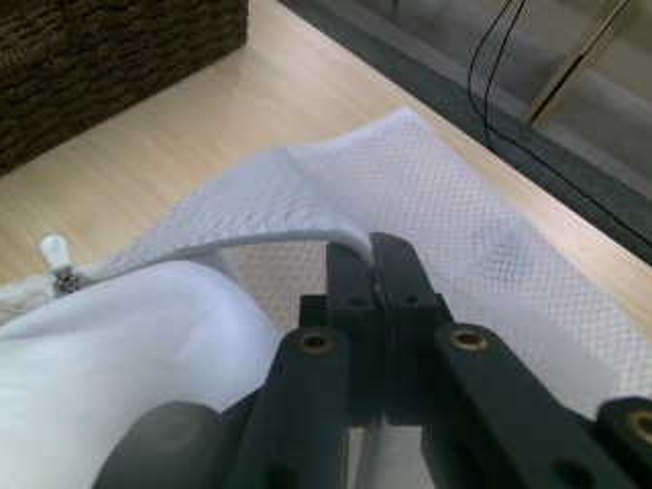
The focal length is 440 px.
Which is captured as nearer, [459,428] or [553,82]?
[459,428]

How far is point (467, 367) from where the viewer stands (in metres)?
0.064

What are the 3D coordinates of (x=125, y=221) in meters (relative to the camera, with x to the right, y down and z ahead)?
(-0.129, -0.015, 0.283)

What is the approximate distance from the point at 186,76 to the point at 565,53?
1.219 meters

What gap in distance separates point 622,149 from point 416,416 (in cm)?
158.0

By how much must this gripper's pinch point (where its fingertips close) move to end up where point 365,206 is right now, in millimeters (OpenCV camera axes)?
(17, -32, 184)

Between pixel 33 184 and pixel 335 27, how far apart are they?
1508 millimetres

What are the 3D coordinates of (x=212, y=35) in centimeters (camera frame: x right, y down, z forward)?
(-8.9, -16.5, 34.7)

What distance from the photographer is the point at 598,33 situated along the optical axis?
44.06 inches

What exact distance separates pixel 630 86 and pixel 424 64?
0.631 metres

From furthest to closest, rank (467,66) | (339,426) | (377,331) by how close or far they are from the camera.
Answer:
(467,66) > (377,331) > (339,426)

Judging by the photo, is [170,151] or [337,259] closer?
[337,259]

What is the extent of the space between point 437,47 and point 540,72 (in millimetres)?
355

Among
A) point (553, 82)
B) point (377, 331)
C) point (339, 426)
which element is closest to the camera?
point (339, 426)

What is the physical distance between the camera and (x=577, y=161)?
141.2cm

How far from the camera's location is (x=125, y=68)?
30.3 centimetres

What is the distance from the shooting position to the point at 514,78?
1.378 metres

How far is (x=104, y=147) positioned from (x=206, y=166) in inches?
2.80

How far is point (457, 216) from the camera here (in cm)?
30.3

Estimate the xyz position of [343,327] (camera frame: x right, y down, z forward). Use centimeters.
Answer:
(0.3, 1.5, 8.0)

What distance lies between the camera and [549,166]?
4.539 ft

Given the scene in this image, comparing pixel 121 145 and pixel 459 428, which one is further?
pixel 121 145

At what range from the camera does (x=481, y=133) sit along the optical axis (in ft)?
4.638

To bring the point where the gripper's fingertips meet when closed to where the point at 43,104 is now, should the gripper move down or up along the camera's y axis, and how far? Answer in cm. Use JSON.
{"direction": "up", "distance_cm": 9.3}

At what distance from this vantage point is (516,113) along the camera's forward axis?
1.433 m

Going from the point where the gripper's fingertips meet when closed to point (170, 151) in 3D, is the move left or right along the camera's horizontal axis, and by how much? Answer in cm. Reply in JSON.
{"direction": "left", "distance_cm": 12.0}

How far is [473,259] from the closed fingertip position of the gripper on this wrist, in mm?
195
